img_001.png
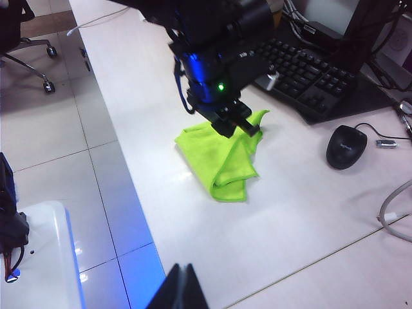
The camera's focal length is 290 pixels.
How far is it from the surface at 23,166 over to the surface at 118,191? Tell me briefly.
About 0.52 metres apart.
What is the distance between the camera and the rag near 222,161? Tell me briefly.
The camera is 0.51 metres from the rag near 222,161.
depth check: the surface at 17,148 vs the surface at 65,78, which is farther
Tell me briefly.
The surface at 65,78 is further.
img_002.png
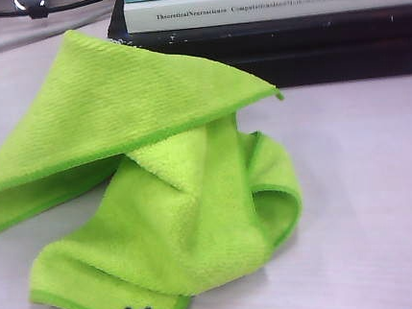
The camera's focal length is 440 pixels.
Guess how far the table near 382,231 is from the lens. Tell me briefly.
Estimated at 0.25 metres.
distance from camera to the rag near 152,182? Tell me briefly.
Looks like 0.22 metres.
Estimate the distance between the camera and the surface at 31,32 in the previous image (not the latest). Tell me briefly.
Approximately 2.23 metres.
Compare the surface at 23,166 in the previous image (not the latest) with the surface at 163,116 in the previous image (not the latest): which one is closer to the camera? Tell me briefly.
The surface at 163,116 in the previous image (not the latest).
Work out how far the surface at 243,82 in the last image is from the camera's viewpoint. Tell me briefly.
About 0.27 metres.
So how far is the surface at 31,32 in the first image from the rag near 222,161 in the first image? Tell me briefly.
Straight line: 2.39 metres.
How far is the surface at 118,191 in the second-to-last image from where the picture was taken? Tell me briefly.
Depth: 1.38 metres.
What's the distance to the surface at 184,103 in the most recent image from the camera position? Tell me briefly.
0.22 metres.
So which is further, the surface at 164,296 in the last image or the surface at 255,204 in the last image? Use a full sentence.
The surface at 255,204 in the last image lies farther out.
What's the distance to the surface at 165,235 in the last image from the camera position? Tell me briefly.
Depth: 0.20 metres.
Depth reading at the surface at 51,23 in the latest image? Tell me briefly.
It's 0.52 metres away.
